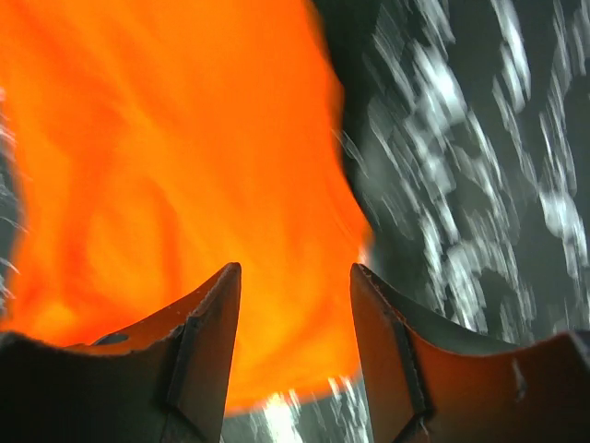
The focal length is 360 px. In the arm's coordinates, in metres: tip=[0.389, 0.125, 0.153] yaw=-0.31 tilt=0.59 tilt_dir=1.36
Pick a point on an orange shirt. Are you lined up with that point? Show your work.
Orange shirt: pixel (172, 124)
Going straight down, the gripper lands at: (308, 202)
Gap right in the image: about -0.100 m
Gap up in the image: about 0.059 m
Image right, in the arm's axes = (cos(yaw), sin(yaw)) = (cos(-0.31), sin(-0.31)) = (0.952, -0.305)
Image up, in the arm's axes = (-sin(yaw), cos(yaw)) = (0.305, 0.952)
Move = gap right * image right + gap up * image up = -0.100 * (0.952, -0.305) + 0.059 * (0.305, 0.952) = (-0.077, 0.087) m
New position = tip + move = (0.389, 0.125) + (-0.077, 0.087) = (0.312, 0.212) m
Distance to move = sqrt((-0.077)^2 + 0.087^2) = 0.116 m
Lined up (within 0.02 m)? 0.116 >= 0.02, so no
